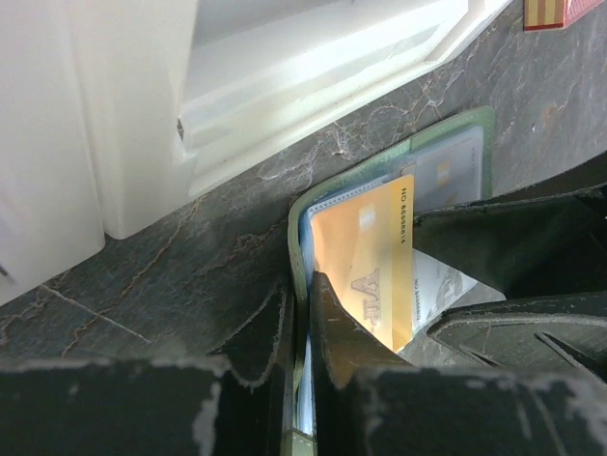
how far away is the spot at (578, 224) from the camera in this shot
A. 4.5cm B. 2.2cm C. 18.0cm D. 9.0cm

C

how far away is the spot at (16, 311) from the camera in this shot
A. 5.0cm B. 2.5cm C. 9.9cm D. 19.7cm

C

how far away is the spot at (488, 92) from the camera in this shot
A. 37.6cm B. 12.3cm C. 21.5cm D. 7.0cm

C

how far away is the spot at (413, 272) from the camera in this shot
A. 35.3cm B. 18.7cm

B

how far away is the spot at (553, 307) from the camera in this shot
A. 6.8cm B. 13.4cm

B

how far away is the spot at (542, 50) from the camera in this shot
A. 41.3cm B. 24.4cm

B

